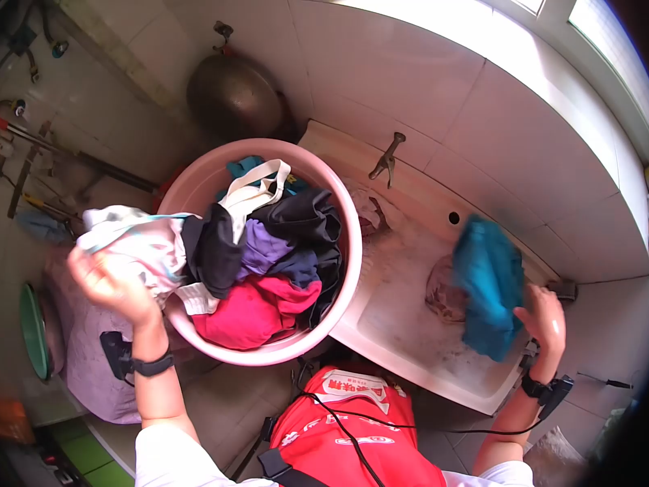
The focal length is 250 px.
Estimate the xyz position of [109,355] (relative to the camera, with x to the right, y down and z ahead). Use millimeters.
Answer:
(-279, 157, 212)

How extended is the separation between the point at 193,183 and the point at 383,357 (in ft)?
2.088

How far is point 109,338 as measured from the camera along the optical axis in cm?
21.6

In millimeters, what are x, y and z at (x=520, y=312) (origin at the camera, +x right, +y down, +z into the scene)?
(361, 131, 336)

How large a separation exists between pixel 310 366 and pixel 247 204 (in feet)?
2.247

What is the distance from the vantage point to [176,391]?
285 millimetres

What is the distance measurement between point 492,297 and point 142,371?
0.578 m

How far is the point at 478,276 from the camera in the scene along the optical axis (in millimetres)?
386

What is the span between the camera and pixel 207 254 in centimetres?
38.1

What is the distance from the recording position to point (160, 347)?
24.4cm

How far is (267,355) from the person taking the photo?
1.363 ft

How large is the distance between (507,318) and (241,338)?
53.9 centimetres

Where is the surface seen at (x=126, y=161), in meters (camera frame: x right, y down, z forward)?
(-0.777, -0.317, 0.713)

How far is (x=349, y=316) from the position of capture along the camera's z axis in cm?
62.8

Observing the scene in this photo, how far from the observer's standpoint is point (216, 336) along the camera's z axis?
0.404m

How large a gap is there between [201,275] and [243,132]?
0.471 meters

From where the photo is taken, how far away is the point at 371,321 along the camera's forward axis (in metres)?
0.689
